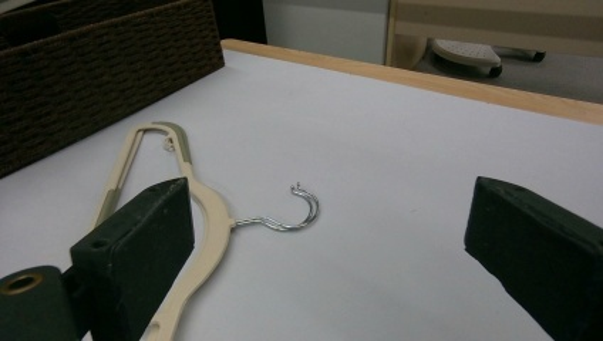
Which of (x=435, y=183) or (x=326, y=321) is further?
(x=435, y=183)

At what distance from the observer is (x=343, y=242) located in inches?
10.03

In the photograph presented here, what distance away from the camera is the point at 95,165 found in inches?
14.54

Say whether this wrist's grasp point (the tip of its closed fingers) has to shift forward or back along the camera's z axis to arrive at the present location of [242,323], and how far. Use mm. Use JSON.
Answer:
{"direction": "forward", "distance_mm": 99}

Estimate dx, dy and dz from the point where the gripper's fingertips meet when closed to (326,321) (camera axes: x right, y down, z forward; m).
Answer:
(0.008, 0.096, 0.095)

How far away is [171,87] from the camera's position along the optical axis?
48.7cm

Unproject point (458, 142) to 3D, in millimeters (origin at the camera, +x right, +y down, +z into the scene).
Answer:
(173, -30, 337)

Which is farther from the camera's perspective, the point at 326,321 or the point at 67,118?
the point at 67,118

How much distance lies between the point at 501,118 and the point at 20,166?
0.583 meters

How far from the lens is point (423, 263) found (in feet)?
0.765

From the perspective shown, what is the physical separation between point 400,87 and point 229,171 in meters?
0.273

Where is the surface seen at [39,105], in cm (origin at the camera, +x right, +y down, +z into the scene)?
(-31.1, -7.7, 36.5)

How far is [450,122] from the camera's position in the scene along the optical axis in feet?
1.201

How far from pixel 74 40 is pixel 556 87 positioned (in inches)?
77.37

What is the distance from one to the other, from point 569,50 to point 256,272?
1.444 m

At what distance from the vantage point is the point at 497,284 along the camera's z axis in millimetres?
215

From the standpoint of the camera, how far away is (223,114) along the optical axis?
17.03 inches

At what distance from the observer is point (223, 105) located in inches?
17.80

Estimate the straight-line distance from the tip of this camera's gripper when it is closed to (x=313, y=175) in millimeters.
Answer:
208

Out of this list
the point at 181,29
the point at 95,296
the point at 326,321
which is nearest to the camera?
the point at 95,296

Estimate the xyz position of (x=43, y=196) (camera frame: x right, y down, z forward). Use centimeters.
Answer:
(-28.1, 2.9, 33.4)

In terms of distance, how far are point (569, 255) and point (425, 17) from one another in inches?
60.93

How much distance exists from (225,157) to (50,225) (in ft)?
0.597

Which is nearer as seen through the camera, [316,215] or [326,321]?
[326,321]

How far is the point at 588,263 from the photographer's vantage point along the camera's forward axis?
0.061 metres

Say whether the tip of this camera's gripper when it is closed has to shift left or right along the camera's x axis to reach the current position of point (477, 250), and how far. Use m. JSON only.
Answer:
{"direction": "right", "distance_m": 0.043}

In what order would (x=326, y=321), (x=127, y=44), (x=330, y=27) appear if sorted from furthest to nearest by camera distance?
(x=330, y=27)
(x=127, y=44)
(x=326, y=321)
